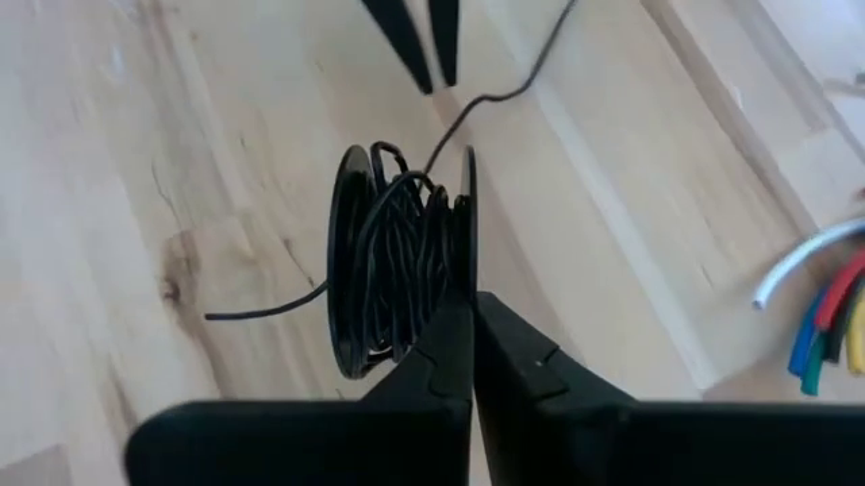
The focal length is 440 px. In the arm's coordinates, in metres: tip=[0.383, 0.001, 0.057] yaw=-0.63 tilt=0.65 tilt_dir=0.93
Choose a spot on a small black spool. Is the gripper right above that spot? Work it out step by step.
Small black spool: pixel (399, 263)
Spot straight below the gripper: (457, 332)
Offset right in the image ≈ -0.019 m
Offset up in the image ≈ 0.014 m
Image right, in the arm's axes = (cos(yaw), sin(yaw)) = (cos(-0.63), sin(-0.63)) = (0.808, -0.589)
Image up, in the arm's axes = (-sin(yaw), cos(yaw)) = (0.589, 0.808)
Move = offset right · image right + offset up · image up = -0.019 · (0.808, -0.589) + 0.014 · (0.589, 0.808) = (-0.007, 0.023) m
New position = tip + move = (0.383, 0.001) + (-0.007, 0.023) = (0.376, 0.024) m
Length of the move = √((-0.007)² + 0.023²) = 0.024 m
Lined up (within 0.02 m)? 0.024 ≥ 0.02, so no
